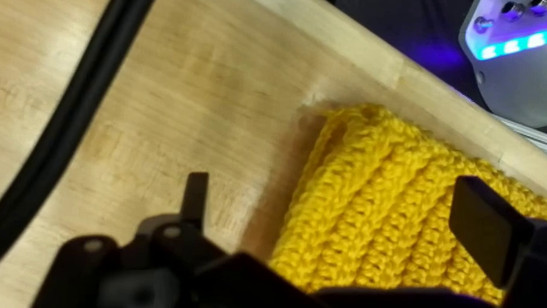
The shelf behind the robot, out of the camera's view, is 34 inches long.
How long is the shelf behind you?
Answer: The shelf behind me is 34 inches long.
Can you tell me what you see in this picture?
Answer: A yellow knitted or crocheted cloth lies on a light wooden surface near black gripper parts, with a black cable on the left and a device with glowing blue lights at the top right.
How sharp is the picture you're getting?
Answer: Somewhat soft and slightly blurry
Need to know the nearer one: the spot at pixel (481, 66) or the ribbed cloth @ (378, 210).
Answer: ribbed cloth @ (378, 210)
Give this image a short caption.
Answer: Yellow ribbed cloth on a wooden surface
